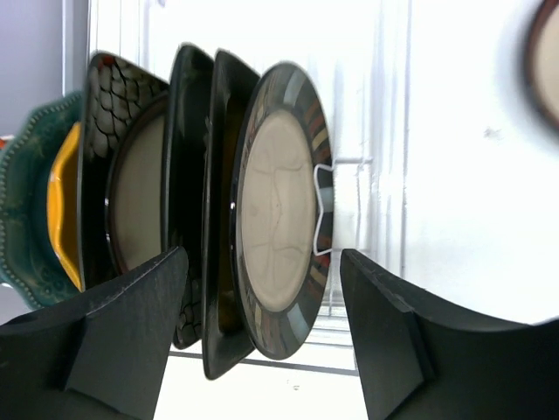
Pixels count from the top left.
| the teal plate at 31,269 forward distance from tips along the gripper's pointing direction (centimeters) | 4.5 |
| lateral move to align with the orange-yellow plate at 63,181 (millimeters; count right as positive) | -138 |
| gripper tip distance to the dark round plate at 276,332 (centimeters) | 11.6 |
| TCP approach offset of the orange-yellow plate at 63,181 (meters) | 0.079 |
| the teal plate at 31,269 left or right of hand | left |
